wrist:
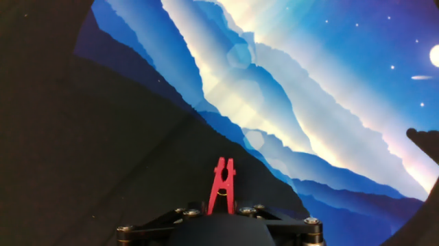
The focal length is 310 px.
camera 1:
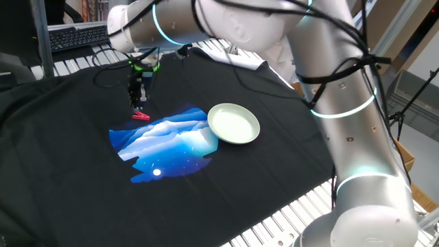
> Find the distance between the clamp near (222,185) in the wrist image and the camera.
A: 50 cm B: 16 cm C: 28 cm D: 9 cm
C
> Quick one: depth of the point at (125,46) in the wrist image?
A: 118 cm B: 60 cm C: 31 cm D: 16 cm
C
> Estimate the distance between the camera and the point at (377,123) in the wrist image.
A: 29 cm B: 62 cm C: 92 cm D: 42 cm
A
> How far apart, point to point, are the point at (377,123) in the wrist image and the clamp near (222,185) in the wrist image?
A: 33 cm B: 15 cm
B
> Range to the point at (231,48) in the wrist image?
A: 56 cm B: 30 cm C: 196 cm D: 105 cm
B
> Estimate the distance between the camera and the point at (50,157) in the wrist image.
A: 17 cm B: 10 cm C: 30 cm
C
